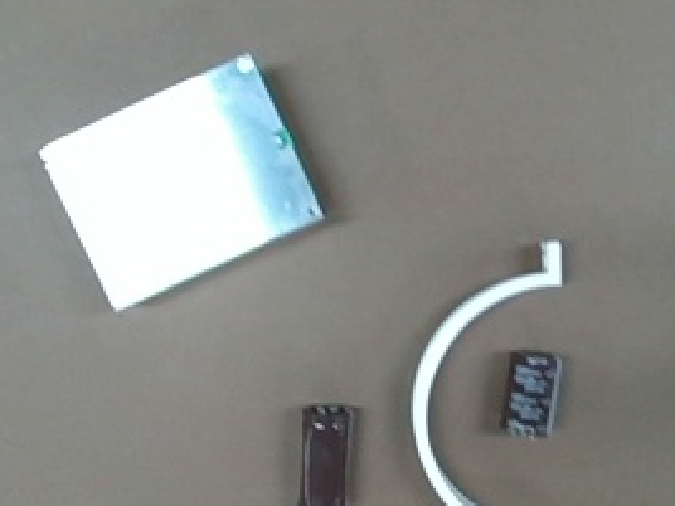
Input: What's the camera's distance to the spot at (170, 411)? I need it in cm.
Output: 59.4 centimetres or so.
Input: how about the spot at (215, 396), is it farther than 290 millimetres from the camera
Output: yep
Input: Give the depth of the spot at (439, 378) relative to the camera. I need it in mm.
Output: Its depth is about 587 millimetres.
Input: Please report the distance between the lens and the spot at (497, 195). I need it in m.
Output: Looks like 0.581 metres.
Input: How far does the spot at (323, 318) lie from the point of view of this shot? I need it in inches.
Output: Estimated at 23.2 inches.
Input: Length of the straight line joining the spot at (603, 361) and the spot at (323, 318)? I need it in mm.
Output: Just about 171 millimetres.
